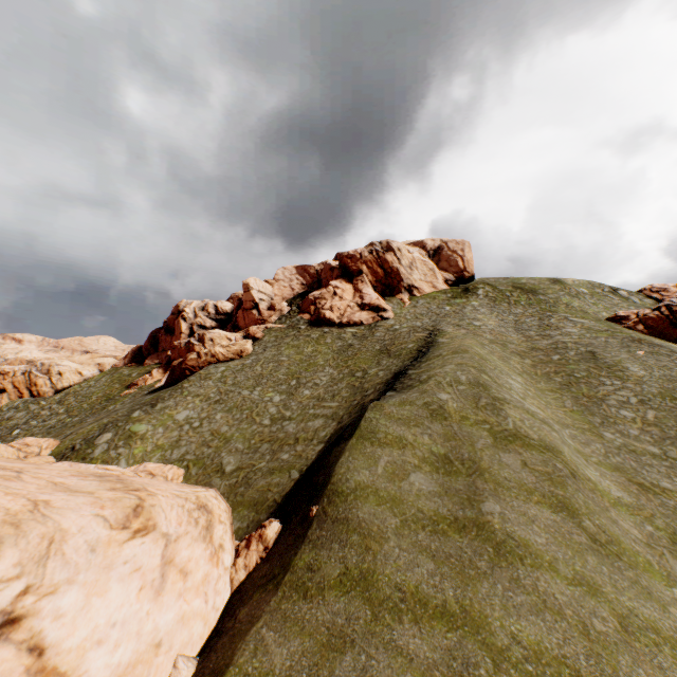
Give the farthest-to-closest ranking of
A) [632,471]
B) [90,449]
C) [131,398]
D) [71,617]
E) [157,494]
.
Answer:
[131,398] → [90,449] → [632,471] → [157,494] → [71,617]

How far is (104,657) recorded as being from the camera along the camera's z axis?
8352 mm

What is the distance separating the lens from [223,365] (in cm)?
4162

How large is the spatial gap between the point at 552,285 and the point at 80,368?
83.8 m

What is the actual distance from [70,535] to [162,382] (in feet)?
139

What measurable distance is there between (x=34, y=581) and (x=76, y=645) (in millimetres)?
1836

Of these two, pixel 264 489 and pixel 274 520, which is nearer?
pixel 274 520

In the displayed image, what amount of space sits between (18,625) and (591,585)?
14.9 meters

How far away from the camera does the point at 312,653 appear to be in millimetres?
8570

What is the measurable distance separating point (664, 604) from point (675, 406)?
1760 centimetres

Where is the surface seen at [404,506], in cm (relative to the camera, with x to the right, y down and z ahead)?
(252, 640, 1291)

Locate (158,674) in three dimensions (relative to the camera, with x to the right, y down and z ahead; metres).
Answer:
(-4.91, 9.15, 9.22)

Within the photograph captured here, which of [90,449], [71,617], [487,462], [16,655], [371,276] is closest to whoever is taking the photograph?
[16,655]

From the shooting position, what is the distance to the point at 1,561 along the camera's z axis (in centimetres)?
766

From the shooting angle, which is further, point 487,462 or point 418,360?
point 418,360

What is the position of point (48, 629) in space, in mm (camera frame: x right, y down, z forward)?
(-6601, 6625, 7695)

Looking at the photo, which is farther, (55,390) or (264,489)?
(55,390)

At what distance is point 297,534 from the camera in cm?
1292

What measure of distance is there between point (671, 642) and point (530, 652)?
457 cm

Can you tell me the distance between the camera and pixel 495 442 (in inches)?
645

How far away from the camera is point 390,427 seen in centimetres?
1736

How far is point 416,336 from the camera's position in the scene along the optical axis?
130ft

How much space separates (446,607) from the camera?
923cm
